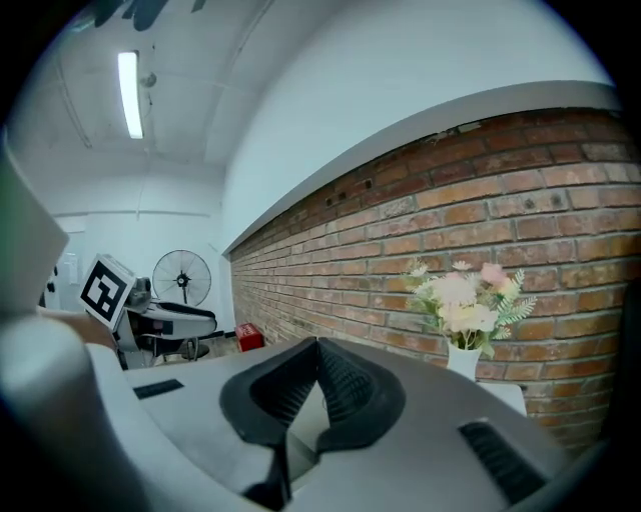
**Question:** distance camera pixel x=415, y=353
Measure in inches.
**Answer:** 14.1 in

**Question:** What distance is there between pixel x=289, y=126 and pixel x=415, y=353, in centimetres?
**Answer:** 103.8 cm

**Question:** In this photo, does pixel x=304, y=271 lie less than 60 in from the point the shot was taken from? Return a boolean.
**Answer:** true

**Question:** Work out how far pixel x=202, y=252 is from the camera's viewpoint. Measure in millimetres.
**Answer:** 2007 mm

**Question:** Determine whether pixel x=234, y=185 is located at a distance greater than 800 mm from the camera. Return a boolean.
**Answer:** true

